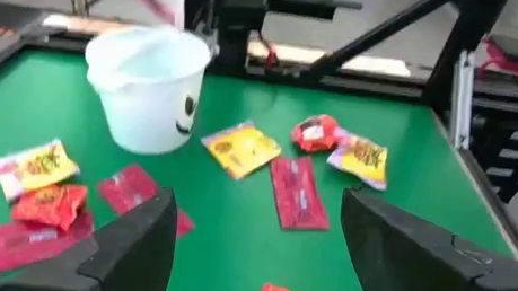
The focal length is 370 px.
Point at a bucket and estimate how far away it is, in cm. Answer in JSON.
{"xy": [148, 86], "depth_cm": 38.6}
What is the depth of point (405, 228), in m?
0.08
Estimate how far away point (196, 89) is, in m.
0.44
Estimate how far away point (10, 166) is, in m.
0.42
